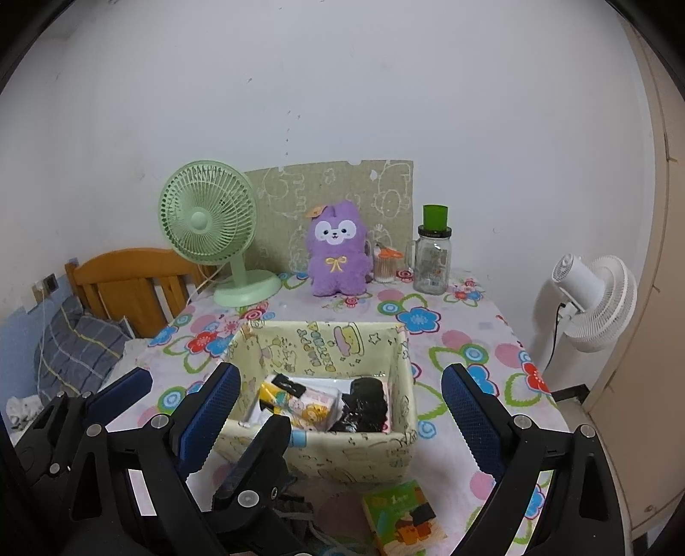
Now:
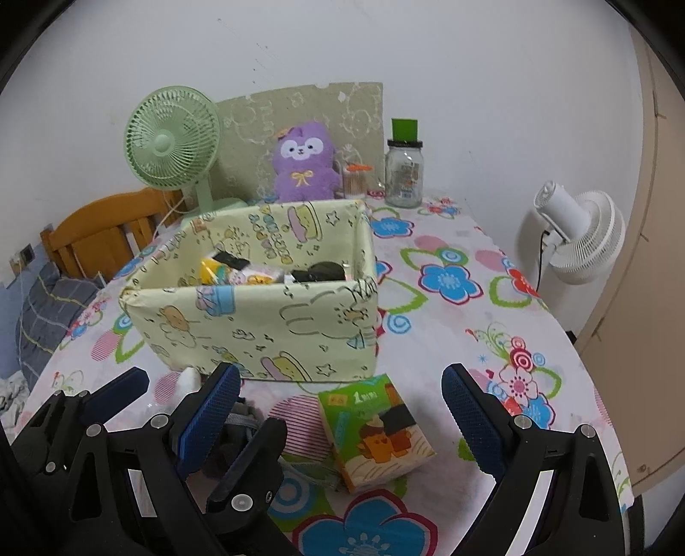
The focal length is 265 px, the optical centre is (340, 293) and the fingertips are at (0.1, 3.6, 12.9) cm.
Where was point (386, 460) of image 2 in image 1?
[413, 543]
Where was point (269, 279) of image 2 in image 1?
[325, 408]
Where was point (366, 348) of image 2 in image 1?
[403, 466]
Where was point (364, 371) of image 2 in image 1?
[399, 478]
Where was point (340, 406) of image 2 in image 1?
[381, 506]
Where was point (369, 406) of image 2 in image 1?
[403, 505]
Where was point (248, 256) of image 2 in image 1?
[294, 362]
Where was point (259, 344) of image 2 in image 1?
[320, 463]
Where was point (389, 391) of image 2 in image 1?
[417, 493]
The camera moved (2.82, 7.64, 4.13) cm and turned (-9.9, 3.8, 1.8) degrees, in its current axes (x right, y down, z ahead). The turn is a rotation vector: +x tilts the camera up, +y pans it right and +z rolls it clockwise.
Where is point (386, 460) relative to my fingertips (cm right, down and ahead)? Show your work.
Match in image 1: (413, 543)
Lens distortion: too large to triangulate
Estimated depth ~ 12.6 cm
Right of the camera ~ 2.6 cm
Down from the camera ~ 9.5 cm
From the fingertips = (right, down, depth) - fingertips = (2.6, 9.5, 12.6) - (0.1, 3.6, 12.9) = (2.5, 5.9, -0.3) cm
Between the fingers? no
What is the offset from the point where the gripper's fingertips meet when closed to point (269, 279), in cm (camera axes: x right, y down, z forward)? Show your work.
Match in image 1: (325, 408)
Lens distortion: too large to triangulate
Estimated depth ~ 19.7 cm
Right of the camera = (x - centre x) * depth / focal length = (269 - 340) * 19.7 / 265 = -5.3 cm
Down from the camera = (y - centre y) * depth / focal length = (279 - 293) * 19.7 / 265 = -1.0 cm
From the fingertips = (right, down, depth) - fingertips = (-5.3, -1.0, 19.7) - (0.1, 3.6, 12.9) = (-5.4, -4.6, 6.8) cm
Between the fingers? no
